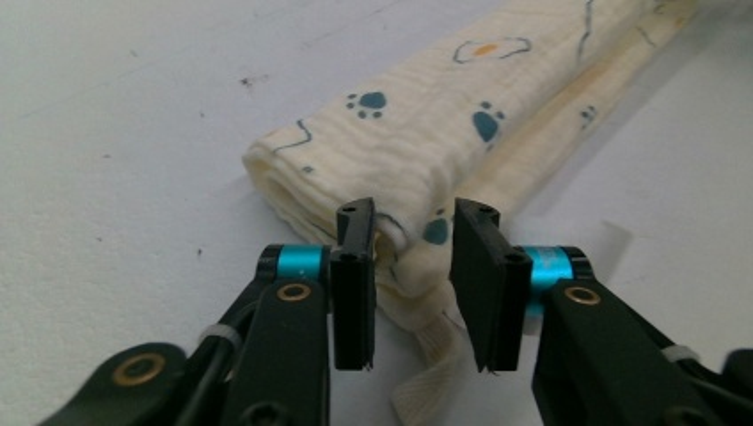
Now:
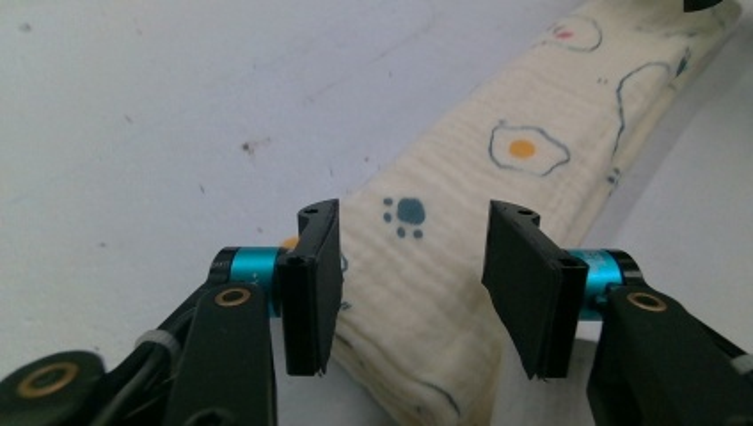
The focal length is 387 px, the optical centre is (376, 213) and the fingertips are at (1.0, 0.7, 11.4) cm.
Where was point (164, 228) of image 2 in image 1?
[165, 144]
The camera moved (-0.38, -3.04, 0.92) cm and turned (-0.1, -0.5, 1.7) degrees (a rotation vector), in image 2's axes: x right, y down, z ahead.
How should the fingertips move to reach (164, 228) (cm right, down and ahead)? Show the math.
Same point in image 1: (165, 144)
Lens distortion: small
Without the rotation = (165, 144) rotated by (0.1, 0.5, -1.7) degrees = (167, 150)
Shift in y = 150 - 228 = -78 px
Pixels from centre = 150 - 213 = -63 px
Depth = (focal length * move down - pixels from centre * move ahead) / shift = (387 * (-3.04) - (-63) * 0.92) / (-78) = (-1176.48 - (-57.96)) / (-78) = -1118.52 / (-78) = 14.3 cm
Right of the camera = (x - centre x) * depth / focal length = (164 - 376) * 14.3 / 387 = -7.8 cm
Down from the camera = (y - centre y) * depth / focal length = (228 - 213) * 14.3 / 387 = 0.6 cm
Offset = (right, down, depth) - fingertips = (-7.8, 0.6, 14.3) - (1.0, 0.7, 11.4) = (-8.8, -0.1, 2.9) cm
Between the fingers? no
